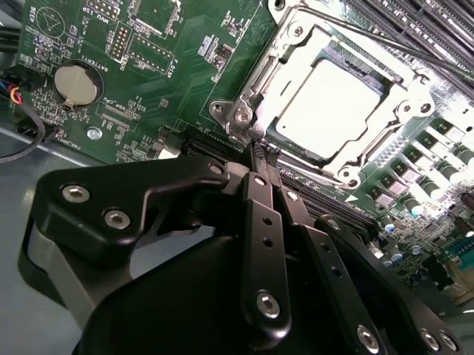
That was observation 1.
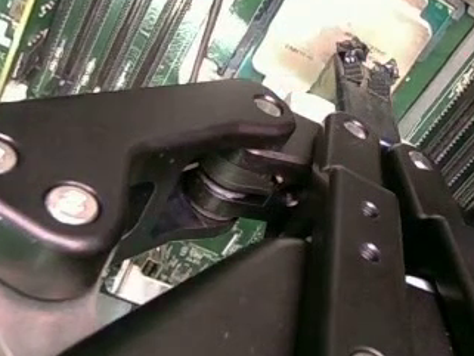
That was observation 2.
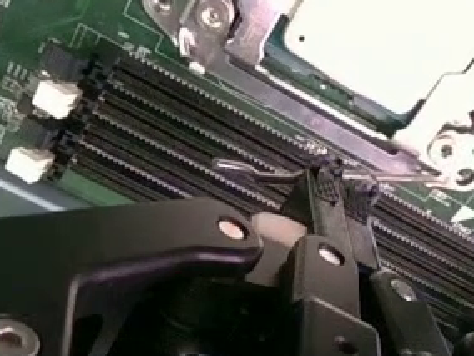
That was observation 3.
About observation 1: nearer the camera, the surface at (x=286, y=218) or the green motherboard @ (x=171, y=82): the surface at (x=286, y=218)
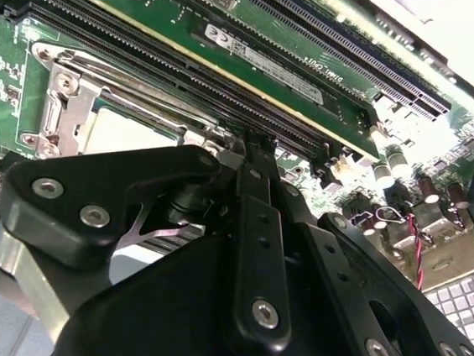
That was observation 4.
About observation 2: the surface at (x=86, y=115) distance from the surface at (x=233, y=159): 3.1 cm
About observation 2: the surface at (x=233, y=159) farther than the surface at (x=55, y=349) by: 4.2 cm
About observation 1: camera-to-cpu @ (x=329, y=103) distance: 14.5 cm
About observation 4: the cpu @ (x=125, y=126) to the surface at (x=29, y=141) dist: 6.3 cm
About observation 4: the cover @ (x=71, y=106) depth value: 14.3 cm
